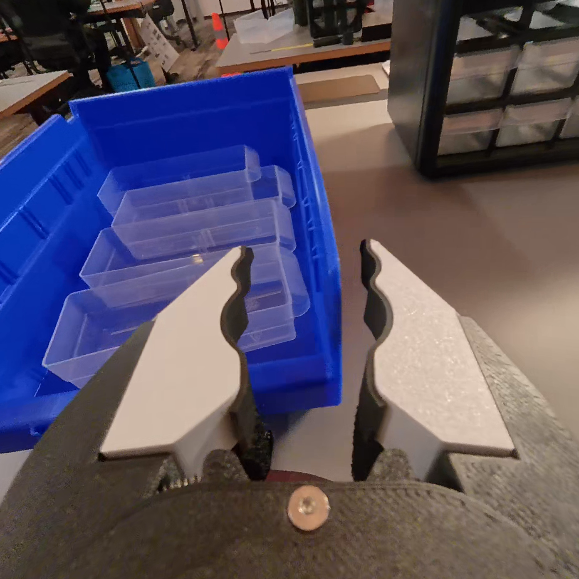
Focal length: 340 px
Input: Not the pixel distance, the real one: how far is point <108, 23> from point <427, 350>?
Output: 522.4cm
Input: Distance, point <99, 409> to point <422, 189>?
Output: 32.6cm
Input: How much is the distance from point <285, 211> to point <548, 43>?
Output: 24.7cm
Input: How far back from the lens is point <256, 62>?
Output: 153.9cm
